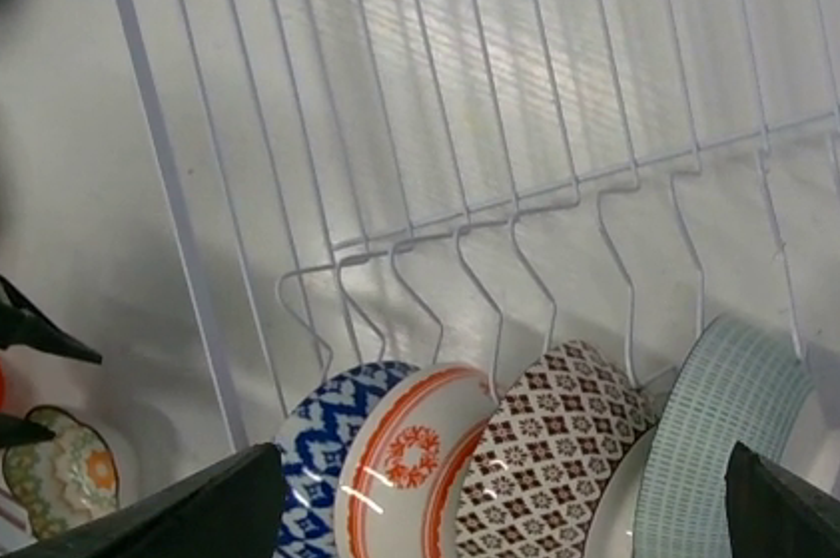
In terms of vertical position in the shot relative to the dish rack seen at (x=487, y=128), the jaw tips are further down.
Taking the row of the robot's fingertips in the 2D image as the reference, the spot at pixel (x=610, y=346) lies above it.
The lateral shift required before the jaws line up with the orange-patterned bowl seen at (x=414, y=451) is 4.2 cm left.
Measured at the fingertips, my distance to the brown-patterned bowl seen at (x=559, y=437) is 14.6 cm.
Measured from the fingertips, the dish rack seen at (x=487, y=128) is 29.7 cm away.
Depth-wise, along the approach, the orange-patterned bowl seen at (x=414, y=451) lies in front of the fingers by 9.5 cm.
